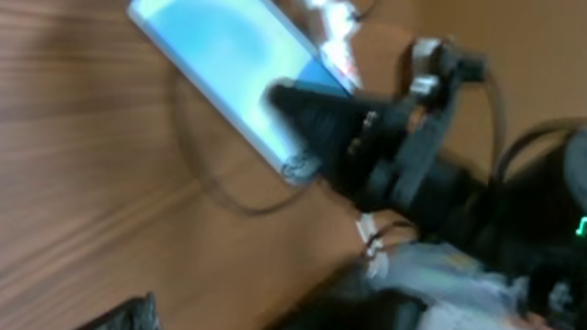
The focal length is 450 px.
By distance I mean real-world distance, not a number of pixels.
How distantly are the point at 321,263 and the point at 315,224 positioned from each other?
5.8 cm

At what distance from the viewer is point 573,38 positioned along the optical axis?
31.81 inches

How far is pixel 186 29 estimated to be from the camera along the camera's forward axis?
0.29 m

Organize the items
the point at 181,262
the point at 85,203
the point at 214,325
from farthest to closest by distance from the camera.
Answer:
the point at 214,325 > the point at 181,262 > the point at 85,203

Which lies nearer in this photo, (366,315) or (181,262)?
(181,262)

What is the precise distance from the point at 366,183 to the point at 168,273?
0.26 metres

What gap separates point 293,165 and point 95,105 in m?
0.20

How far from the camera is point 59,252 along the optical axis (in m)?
0.37

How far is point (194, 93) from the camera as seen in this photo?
477mm

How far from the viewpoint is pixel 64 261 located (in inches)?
14.63

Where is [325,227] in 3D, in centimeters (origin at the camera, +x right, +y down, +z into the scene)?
(4.9, 9.2, 66.6)

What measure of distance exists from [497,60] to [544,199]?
761 mm

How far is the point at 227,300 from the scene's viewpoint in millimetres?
506

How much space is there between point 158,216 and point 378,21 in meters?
0.57

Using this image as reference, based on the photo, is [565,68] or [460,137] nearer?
[565,68]

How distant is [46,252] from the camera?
1.187 feet

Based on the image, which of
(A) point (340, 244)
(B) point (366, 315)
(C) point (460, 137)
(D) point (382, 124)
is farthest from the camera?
(C) point (460, 137)

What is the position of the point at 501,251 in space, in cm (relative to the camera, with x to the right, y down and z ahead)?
(13.5, 5.6, 27.9)

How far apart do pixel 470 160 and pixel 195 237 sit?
720 millimetres

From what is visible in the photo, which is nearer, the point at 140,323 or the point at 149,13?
the point at 140,323

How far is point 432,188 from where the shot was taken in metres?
0.28

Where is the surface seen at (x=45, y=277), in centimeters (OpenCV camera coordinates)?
(-18.1, 8.3, 36.1)

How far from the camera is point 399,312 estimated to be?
51.1 centimetres
